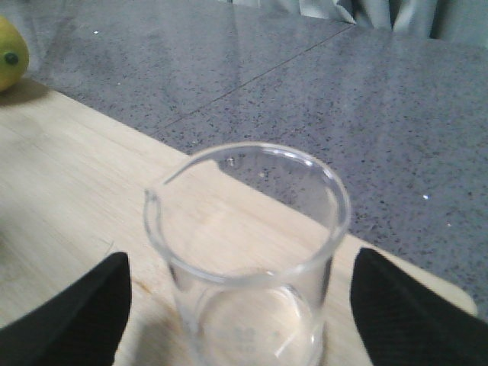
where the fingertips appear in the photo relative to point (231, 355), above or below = above
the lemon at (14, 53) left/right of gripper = left
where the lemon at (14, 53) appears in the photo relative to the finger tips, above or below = above
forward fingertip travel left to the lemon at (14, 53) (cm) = 17.7
